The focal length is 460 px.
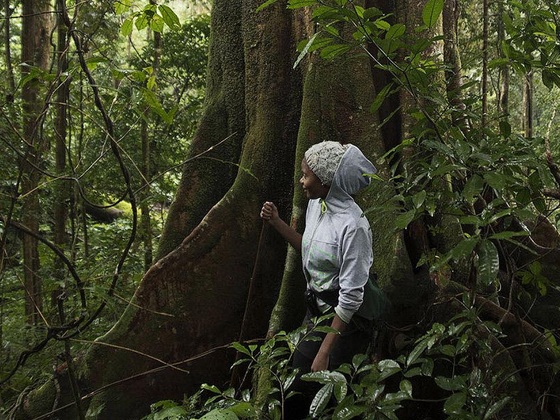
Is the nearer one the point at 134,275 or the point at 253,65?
the point at 253,65

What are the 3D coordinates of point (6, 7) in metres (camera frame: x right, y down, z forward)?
(-2.86, -2.12, 4.90)

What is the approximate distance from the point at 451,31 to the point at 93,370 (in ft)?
14.4

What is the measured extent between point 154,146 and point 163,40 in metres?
1.67

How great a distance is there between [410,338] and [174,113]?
210cm

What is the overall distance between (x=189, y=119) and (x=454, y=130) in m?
6.01

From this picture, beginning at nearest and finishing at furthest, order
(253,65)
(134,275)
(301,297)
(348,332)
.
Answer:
(348,332) → (301,297) → (253,65) → (134,275)

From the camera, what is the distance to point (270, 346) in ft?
7.57

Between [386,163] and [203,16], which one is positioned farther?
[203,16]

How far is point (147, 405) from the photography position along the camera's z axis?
350 cm

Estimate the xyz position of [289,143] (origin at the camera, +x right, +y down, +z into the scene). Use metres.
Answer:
(0.08, -0.57, 3.92)

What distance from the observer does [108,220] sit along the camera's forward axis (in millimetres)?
13793

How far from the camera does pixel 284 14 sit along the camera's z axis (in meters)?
4.10

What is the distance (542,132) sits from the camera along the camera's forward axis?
435 inches

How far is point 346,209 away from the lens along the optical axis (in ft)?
8.50

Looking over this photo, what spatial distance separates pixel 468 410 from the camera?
2.16m

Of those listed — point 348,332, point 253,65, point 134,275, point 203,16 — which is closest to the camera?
point 348,332

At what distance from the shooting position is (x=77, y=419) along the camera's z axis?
3.56 meters

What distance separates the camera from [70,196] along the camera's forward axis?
22.0 ft

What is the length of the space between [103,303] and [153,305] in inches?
63.4

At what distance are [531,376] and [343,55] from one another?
2.64 m

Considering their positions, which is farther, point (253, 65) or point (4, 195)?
point (253, 65)

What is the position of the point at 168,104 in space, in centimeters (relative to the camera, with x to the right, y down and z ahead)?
(-162, -154, 675)
